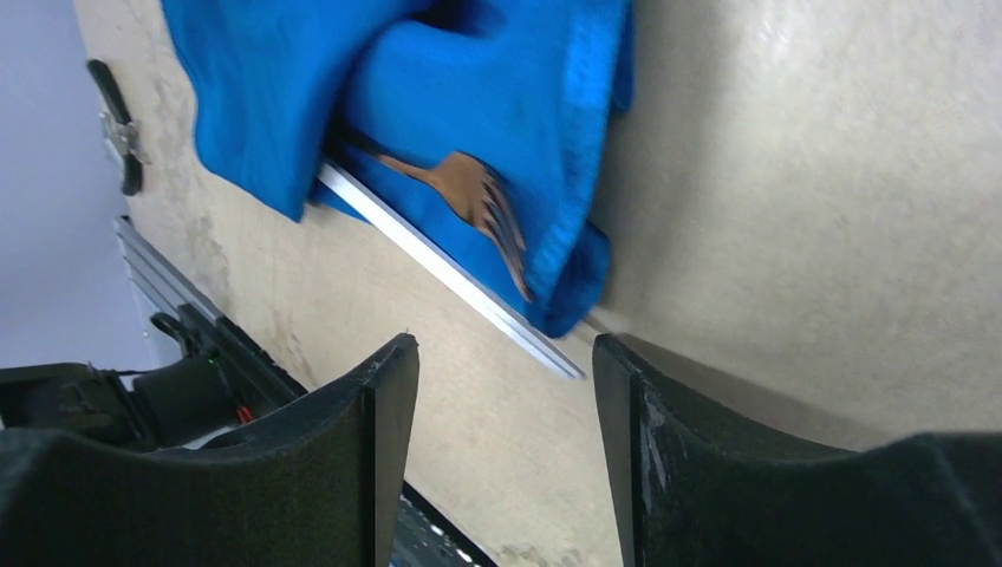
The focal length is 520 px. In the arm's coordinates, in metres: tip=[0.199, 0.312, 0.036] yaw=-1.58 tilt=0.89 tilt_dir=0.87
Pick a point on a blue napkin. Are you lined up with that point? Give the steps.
Blue napkin: pixel (492, 79)
Going straight down, the gripper lands at: (563, 316)
Error right in the picture ≈ 0.003 m
Error up in the picture ≈ 0.071 m
Picture right, in the arm's axes = (cos(yaw), sin(yaw)) = (cos(-1.58), sin(-1.58)) = (-0.009, -1.000)
Picture up, in the arm's axes = (-sin(yaw), cos(yaw)) = (1.000, -0.009)
Move = error right · picture right + error up · picture up = 0.003 · (-0.009, -1.000) + 0.071 · (1.000, -0.009) = (0.071, -0.004) m
Target = tip + move = (0.199, 0.312) + (0.071, -0.004) = (0.270, 0.308) m
Length of the move = √(0.071² + (-0.004)²) = 0.071 m
Lined up (within 0.02 m)? 0.071 ≥ 0.02, so no
